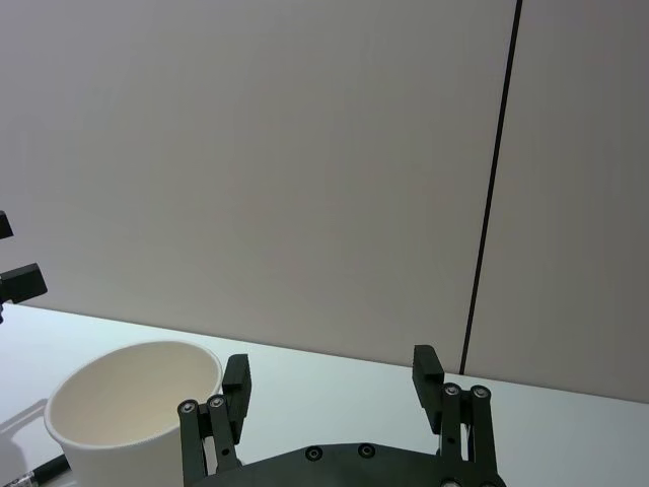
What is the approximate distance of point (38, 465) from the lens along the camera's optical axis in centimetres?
31.1

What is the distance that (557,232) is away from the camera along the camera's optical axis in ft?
1.088

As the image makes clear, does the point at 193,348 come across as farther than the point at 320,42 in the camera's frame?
No

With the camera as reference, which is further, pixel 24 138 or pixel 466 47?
pixel 24 138

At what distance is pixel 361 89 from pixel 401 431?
0.291 m

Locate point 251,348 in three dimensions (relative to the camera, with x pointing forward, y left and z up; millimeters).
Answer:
(438, 78, -115)

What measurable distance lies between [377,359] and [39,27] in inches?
18.60

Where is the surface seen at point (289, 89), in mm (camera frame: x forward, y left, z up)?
(345, 29, 134)

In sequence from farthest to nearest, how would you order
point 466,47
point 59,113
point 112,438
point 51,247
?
point 51,247, point 59,113, point 466,47, point 112,438

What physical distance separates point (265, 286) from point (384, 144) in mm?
193

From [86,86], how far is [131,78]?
0.177 ft

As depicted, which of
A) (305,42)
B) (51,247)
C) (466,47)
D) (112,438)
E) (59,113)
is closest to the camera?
(112,438)

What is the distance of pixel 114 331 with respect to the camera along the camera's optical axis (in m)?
0.469

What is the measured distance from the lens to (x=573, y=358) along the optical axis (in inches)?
14.53

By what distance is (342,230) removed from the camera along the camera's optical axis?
0.380 metres

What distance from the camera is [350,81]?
0.330m

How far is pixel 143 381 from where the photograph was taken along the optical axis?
0.258m

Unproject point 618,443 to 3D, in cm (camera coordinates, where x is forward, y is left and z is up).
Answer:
(32.8, -24.5, -16.6)

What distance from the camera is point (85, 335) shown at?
46.0 cm

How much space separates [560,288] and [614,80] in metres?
0.169

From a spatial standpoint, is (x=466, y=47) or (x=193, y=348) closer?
(x=193, y=348)

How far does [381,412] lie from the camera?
35.8cm

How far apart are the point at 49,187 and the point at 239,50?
0.281 metres
